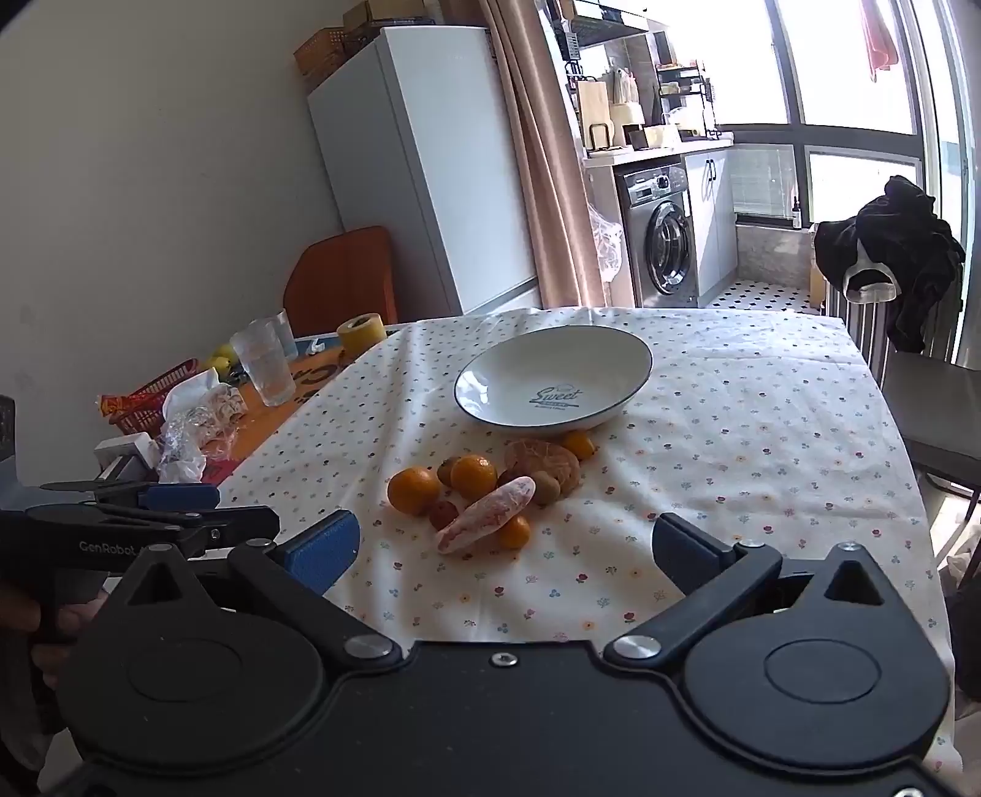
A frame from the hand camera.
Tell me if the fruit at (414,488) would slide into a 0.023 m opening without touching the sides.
no
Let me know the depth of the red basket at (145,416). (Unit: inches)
Looks like 25.3 in.
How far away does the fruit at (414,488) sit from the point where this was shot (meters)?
The fruit at (414,488) sits about 0.367 m away.
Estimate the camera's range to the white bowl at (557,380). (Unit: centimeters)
It's roughly 51.4 cm from the lens.
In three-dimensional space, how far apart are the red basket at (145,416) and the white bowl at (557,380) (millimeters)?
About 723 mm.
